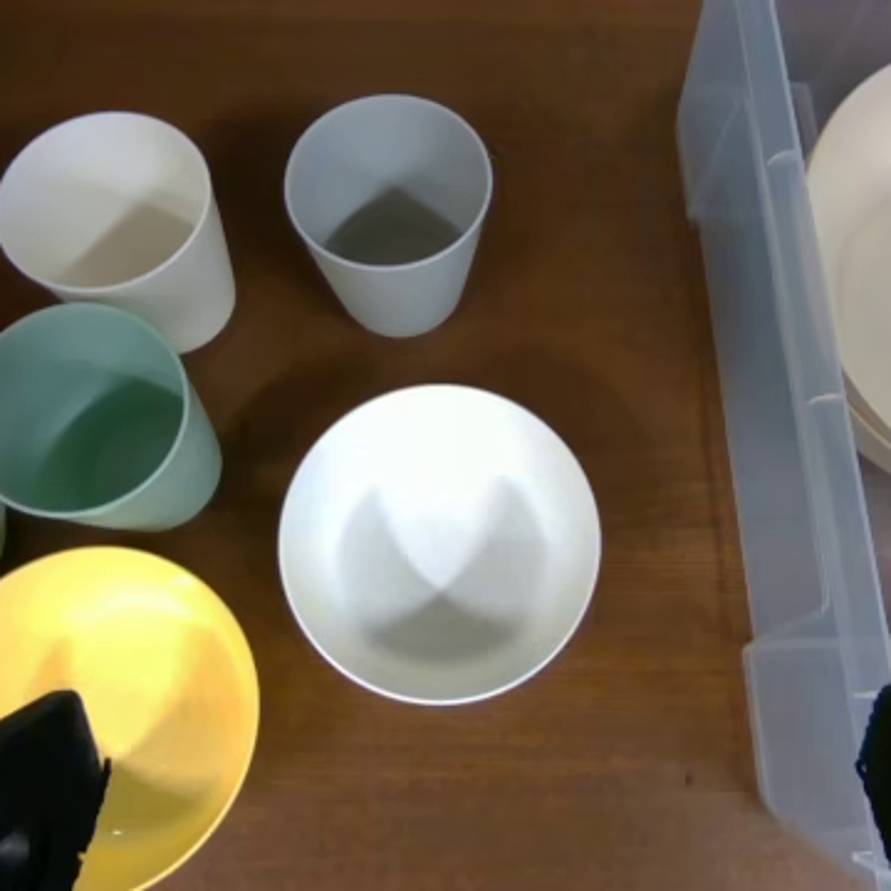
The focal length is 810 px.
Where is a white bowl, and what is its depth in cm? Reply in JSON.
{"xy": [436, 540], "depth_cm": 34.5}
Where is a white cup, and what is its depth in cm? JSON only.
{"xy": [120, 226], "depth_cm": 34.6}
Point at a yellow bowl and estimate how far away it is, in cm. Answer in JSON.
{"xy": [154, 681], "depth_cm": 32.1}
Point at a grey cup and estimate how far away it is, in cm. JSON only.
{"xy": [392, 211], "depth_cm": 36.8}
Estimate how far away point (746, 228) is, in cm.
30.6
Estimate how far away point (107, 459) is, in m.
0.34
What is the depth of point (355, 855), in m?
0.31
